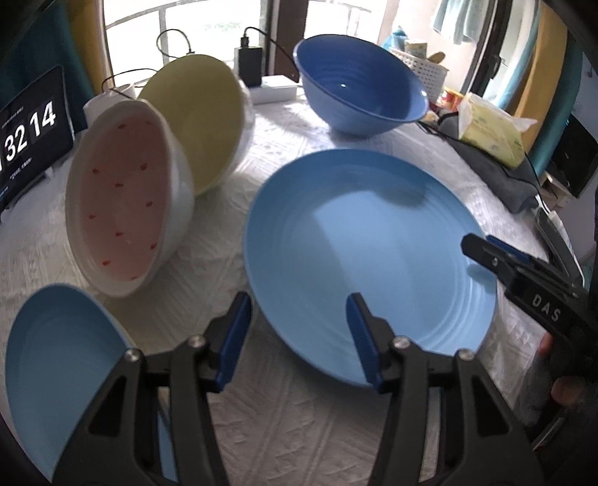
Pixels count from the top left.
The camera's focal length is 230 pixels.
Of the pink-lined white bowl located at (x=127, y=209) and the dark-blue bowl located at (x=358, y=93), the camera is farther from the dark-blue bowl.
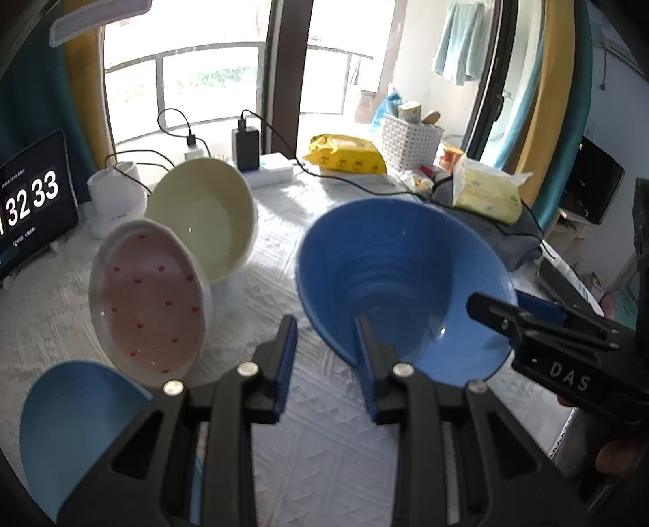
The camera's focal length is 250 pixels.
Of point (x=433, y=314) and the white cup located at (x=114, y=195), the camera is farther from the white cup located at (x=114, y=195).
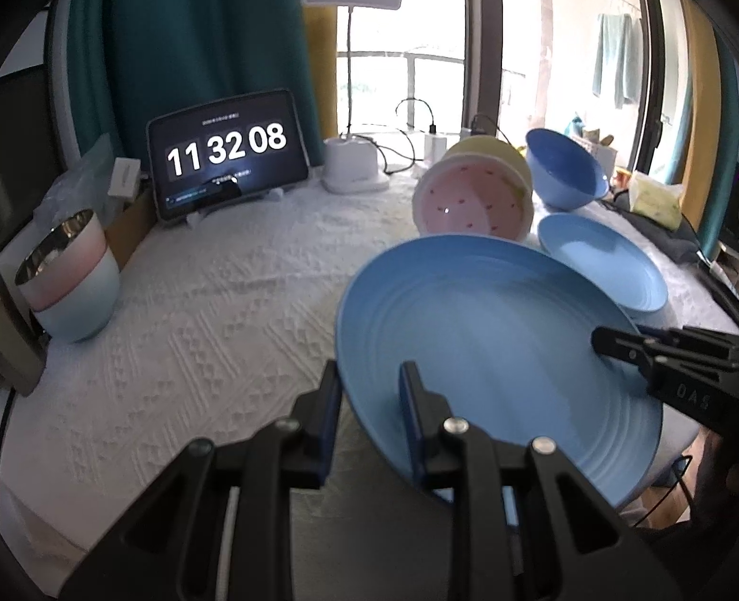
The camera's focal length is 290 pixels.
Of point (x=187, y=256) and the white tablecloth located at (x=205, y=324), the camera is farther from point (x=187, y=256).
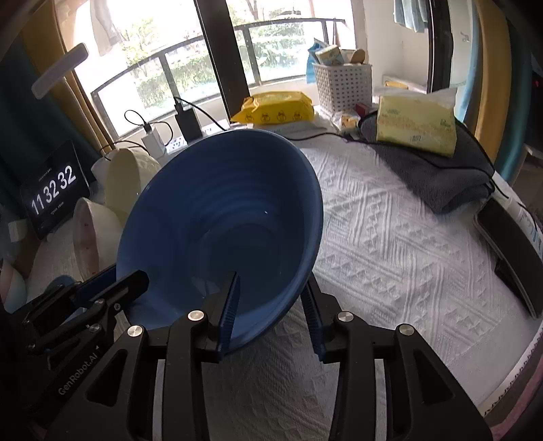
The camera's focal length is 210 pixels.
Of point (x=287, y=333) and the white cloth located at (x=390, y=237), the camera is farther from the white cloth located at (x=390, y=237).
